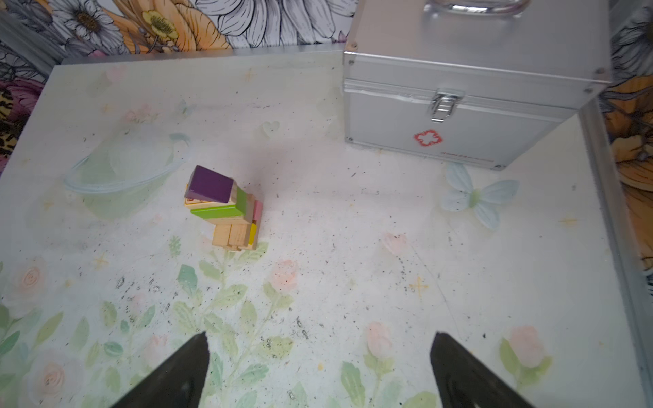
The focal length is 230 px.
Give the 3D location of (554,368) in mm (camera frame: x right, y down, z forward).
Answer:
(292, 175, 283)

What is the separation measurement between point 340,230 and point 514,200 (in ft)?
0.862

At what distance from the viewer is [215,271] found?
37.1 cm

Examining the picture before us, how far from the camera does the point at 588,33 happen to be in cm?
21.9

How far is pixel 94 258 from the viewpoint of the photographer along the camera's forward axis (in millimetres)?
407

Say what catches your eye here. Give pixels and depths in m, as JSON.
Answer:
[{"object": "red cross", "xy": [428, 138], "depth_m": 0.335}]

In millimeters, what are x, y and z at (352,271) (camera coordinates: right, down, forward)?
(49, 77, 345)

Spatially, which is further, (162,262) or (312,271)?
(162,262)

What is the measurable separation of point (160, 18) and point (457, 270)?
0.722 metres

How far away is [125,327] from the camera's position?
36.6cm

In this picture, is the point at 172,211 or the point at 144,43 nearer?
the point at 172,211

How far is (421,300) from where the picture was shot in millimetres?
322

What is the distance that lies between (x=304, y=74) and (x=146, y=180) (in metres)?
0.363

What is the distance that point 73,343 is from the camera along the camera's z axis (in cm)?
37.0

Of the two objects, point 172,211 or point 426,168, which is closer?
point 426,168

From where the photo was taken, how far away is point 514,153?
0.313 metres

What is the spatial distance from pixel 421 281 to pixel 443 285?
29 mm

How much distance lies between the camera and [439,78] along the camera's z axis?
0.246 meters
